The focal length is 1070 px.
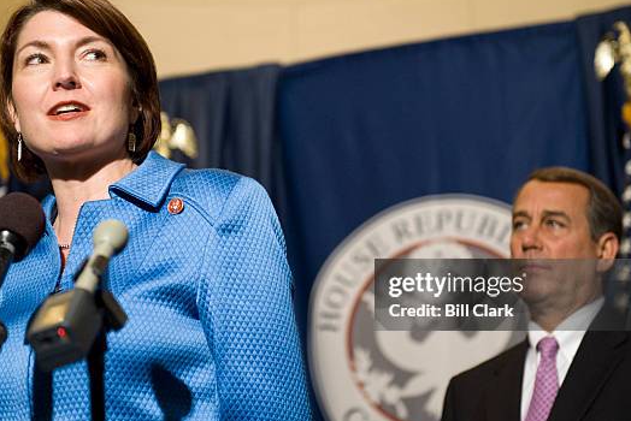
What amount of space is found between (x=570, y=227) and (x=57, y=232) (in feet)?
7.85

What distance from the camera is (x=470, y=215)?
4332 mm

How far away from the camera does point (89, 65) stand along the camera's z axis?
1668 mm

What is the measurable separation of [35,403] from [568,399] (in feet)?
6.38

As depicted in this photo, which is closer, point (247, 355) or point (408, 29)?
point (247, 355)

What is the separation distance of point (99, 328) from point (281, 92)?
12.3ft

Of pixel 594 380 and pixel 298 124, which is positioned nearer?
pixel 594 380

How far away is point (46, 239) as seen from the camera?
163 centimetres

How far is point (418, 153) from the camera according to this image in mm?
4519

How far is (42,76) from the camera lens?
1.68 m

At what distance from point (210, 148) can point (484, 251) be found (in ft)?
4.47

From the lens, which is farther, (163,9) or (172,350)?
(163,9)

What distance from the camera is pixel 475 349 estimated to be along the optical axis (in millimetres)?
4187

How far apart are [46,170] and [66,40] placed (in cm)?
33

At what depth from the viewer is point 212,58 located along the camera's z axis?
5.34 metres

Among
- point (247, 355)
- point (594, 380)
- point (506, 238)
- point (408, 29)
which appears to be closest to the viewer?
point (247, 355)

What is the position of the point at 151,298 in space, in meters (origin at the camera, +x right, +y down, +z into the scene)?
(-0.23, 0.12, 1.48)

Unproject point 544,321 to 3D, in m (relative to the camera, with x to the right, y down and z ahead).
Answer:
(0.74, 0.36, 3.47)

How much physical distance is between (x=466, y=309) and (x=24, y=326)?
2765 mm

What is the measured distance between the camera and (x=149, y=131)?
5.85 feet

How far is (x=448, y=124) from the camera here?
14.8 ft

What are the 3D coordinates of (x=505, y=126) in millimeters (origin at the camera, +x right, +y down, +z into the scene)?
(779, -344, 4404)

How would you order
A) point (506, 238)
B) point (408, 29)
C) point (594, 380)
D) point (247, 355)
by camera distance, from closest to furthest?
point (247, 355)
point (594, 380)
point (506, 238)
point (408, 29)
